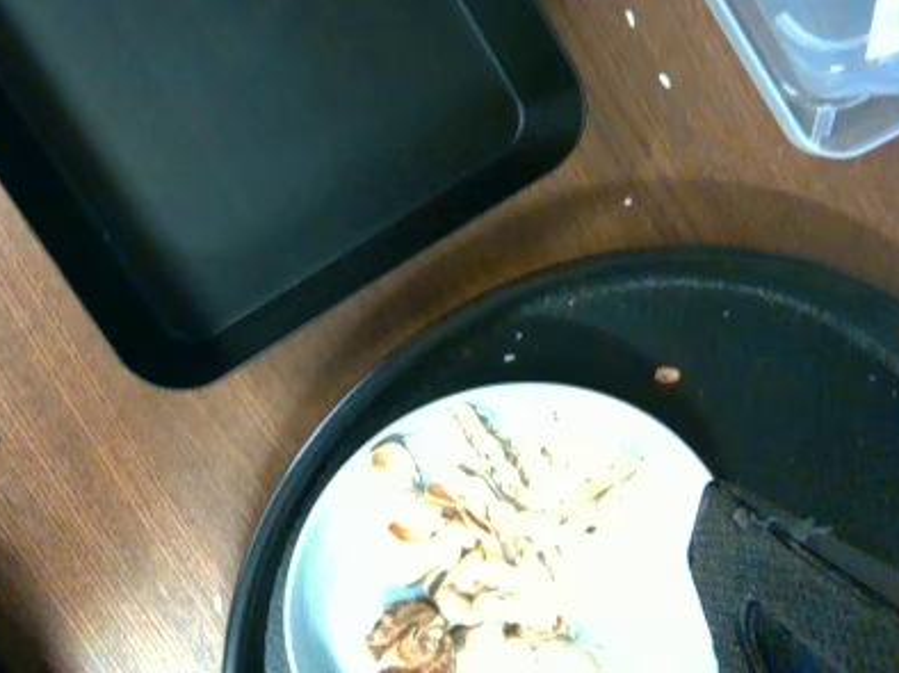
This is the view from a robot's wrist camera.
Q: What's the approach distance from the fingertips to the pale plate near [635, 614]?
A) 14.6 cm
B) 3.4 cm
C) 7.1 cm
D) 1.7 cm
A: A
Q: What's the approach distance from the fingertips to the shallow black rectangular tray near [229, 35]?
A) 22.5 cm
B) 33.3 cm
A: A
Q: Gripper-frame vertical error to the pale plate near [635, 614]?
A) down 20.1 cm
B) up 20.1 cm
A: A
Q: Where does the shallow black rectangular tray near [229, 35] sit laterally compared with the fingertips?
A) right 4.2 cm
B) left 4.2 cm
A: B
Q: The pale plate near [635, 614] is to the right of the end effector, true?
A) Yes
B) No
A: A
